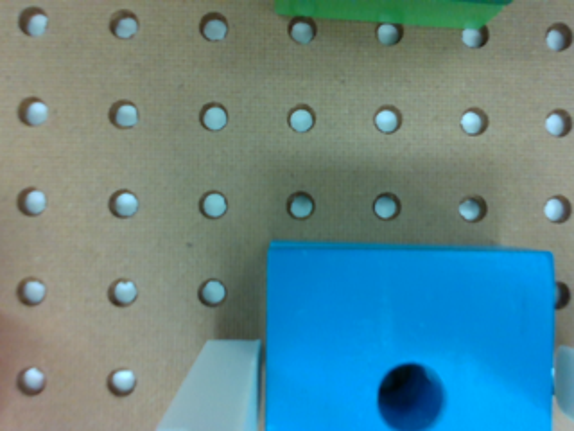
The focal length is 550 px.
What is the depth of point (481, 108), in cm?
16.2
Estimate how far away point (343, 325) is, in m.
0.129
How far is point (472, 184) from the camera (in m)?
0.162
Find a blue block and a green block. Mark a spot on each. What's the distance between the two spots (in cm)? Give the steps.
Blue block: at (404, 338), depth ≈ 13.0 cm
Green block: at (434, 15), depth ≈ 15.1 cm
Difference in the image plane ≈ 8.4 cm
Depth difference = 15.1 − 13.0 = 2.1 cm
Straight-line distance = √(difference in the image plane² + depth difference²) = √(8.4² + 2.1²) = 8.7 cm
